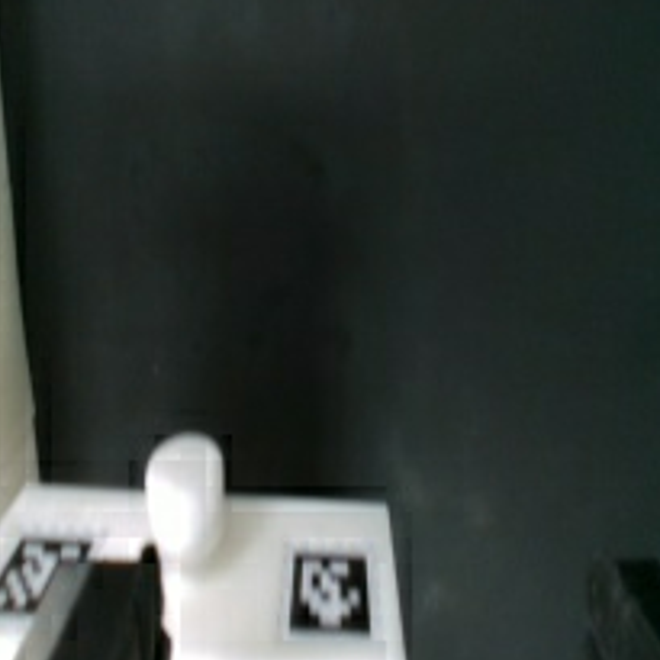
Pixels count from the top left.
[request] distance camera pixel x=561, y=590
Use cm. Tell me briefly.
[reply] The z-distance from the camera to pixel x=561, y=590 is 21.8 centimeters.
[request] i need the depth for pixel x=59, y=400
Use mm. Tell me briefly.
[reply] The distance from the camera to pixel x=59, y=400 is 205 millimeters.
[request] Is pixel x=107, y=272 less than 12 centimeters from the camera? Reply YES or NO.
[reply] NO
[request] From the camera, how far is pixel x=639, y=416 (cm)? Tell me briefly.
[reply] Measured from the camera, pixel x=639, y=416 is 20.5 centimeters away.
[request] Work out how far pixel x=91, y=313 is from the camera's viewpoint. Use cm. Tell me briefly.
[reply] Pixel x=91, y=313 sits 19.9 centimeters from the camera.
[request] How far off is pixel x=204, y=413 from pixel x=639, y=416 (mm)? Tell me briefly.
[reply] Pixel x=639, y=416 and pixel x=204, y=413 are 176 millimeters apart.
